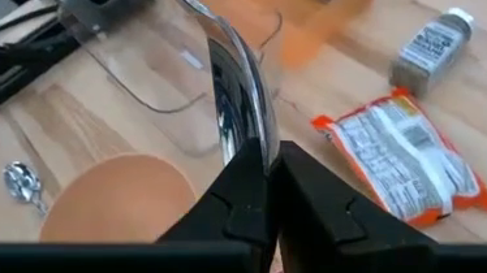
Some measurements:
Could you estimate how far the shiny metal spoon-like utensil at (x=24, y=185) is from the camera?
About 49 centimeters.
How far is the noodle packet at (x=422, y=182) away from the shiny metal spoon-like utensil at (x=24, y=185)?
approx 43 centimeters
Next: overall length of the shiny metal spoon-like utensil at (x=24, y=185).
6 centimeters.
